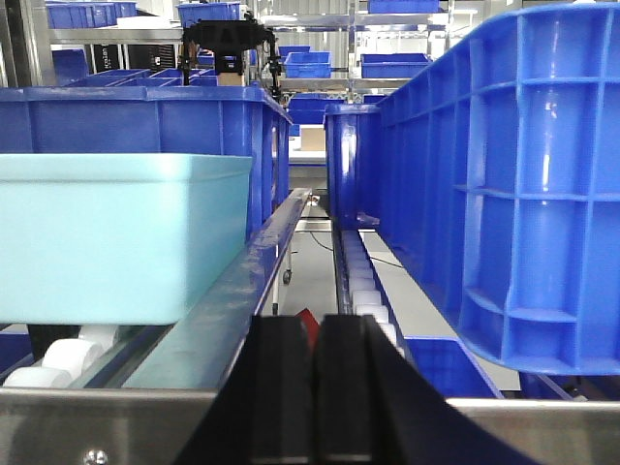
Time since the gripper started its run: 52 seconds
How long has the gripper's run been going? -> It has been going for 52 seconds.
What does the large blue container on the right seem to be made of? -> Molded plastic.
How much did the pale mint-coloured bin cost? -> I can't tell its price from the photo.
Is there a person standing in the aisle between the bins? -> No, nobody is standing there.
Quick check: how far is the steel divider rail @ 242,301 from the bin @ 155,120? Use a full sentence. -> In the real scene, the steel divider rail @ 242,301 and the bin @ 155,120 are separated by 26.7 cm, point to point.
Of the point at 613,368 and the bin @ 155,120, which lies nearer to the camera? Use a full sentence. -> Comparing the point at 613,368 with the bin @ 155,120, the nearer to the camera is the point at 613,368.
